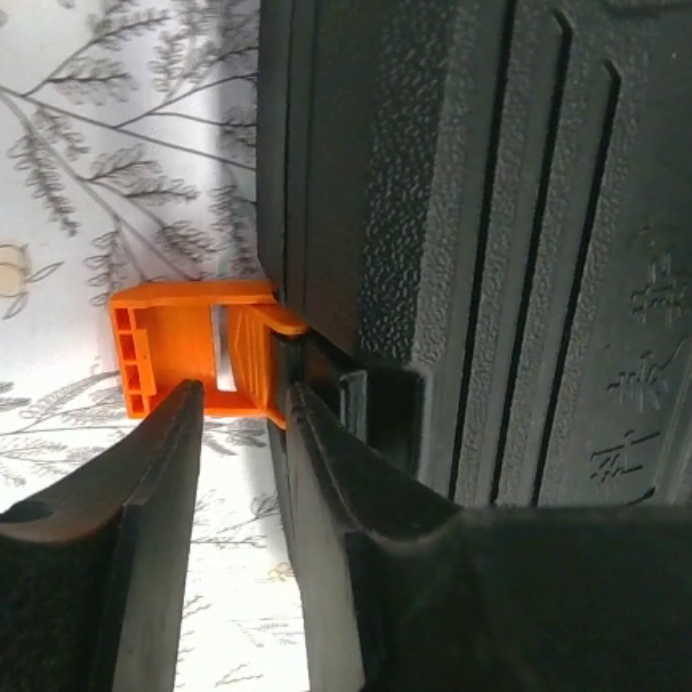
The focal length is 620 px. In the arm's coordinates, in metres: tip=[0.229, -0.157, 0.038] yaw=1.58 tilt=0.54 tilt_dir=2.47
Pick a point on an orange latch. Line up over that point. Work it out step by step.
Orange latch: at (163, 325)
Where the gripper would land: (210, 344)
Error right in the picture ≈ -0.013 m
Error up in the picture ≈ 0.009 m
Picture right, in the arm's axes = (cos(yaw), sin(yaw)) = (cos(1.58), sin(1.58)) = (-0.009, 1.000)
Picture up, in the arm's axes = (-sin(yaw), cos(yaw)) = (-1.000, -0.009)
Move = error right × picture right + error up × picture up = -0.013 × (-0.009, 1.000) + 0.009 × (-1.000, -0.009) = (-0.009, -0.013) m
Goal = tip + move = (0.229, -0.157) + (-0.009, -0.013) = (0.220, -0.170) m
Distance to move = √((-0.009)² + (-0.013)²) = 0.016 m
Already lined up (within 0.02 m)? 0.016 < 0.02, so yes
